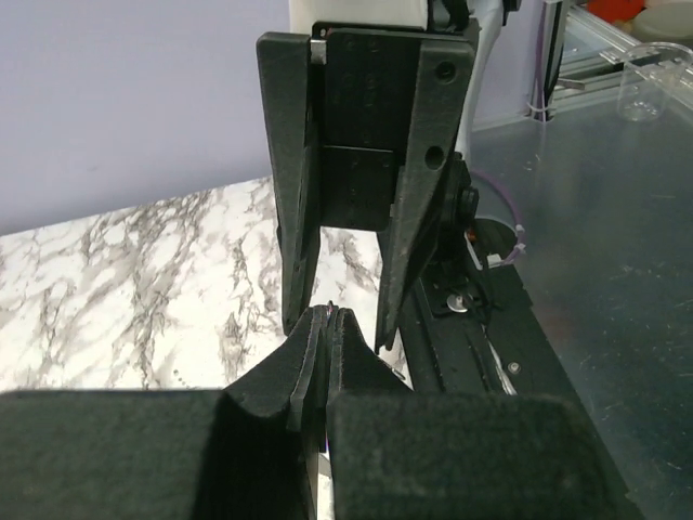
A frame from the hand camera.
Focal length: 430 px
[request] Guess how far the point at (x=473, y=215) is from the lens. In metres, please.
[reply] 0.463 metres
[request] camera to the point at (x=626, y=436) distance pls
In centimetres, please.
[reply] 37.8 centimetres
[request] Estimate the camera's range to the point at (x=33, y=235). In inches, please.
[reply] 30.1 inches
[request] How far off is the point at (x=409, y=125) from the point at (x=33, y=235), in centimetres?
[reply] 83.5 centimetres
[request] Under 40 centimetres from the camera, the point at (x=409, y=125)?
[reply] yes
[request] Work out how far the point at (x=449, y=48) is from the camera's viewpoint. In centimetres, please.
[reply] 16.1 centimetres
